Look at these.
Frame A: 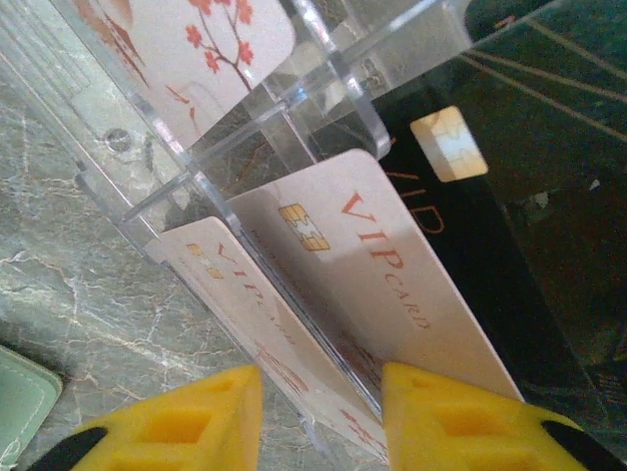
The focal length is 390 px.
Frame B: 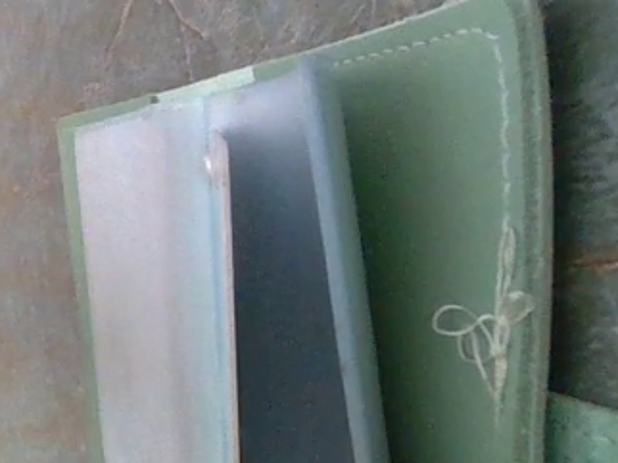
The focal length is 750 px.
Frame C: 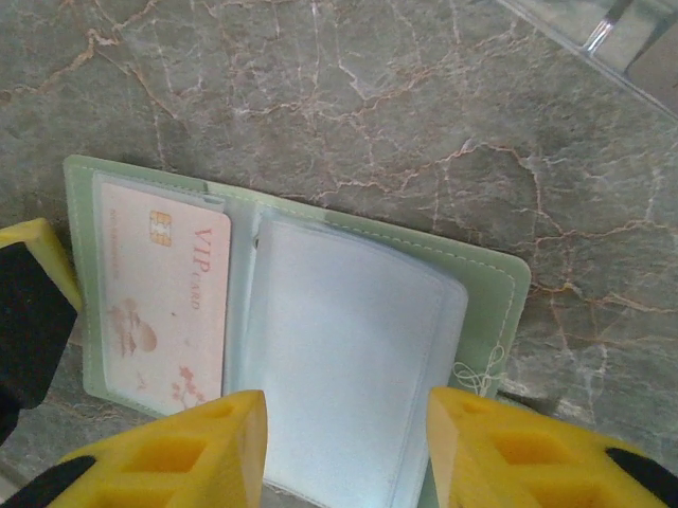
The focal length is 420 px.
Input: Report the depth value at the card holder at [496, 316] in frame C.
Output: 0.113 m
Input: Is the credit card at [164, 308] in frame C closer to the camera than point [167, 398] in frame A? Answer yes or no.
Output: no
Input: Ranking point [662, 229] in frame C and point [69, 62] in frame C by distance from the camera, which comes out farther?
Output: point [69, 62] in frame C
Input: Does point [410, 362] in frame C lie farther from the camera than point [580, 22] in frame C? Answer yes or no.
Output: yes
